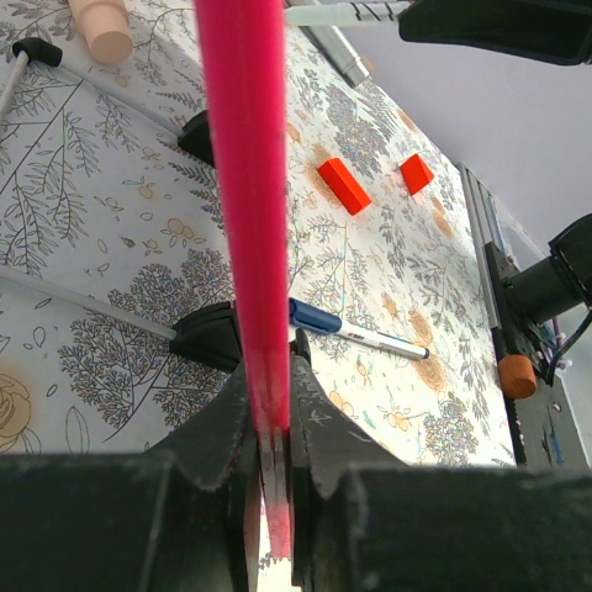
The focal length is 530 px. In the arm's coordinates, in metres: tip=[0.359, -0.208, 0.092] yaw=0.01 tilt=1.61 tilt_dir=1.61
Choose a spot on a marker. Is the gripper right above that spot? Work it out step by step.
Marker: at (312, 320)
Going straight down, the gripper lands at: (131, 470)
Gap right in the picture ≈ 0.091 m
Gap up in the picture ≈ 0.119 m
Picture right, in the arm's axes = (cos(yaw), sin(yaw)) = (cos(0.01), sin(0.01)) = (1.000, 0.010)
Picture up, in the arm's axes = (-sin(yaw), cos(yaw)) = (-0.010, 1.000)
Move = gap right × picture right + gap up × picture up = 0.091 × (1.000, 0.010) + 0.119 × (-0.010, 1.000) = (0.090, 0.120) m
New position = tip + move = (0.359, -0.208) + (0.090, 0.120) = (0.449, -0.088) m
Length of the move = √(0.090² + 0.120²) = 0.150 m
Lined up (within 0.02 m)? 0.150 ≥ 0.02, so no
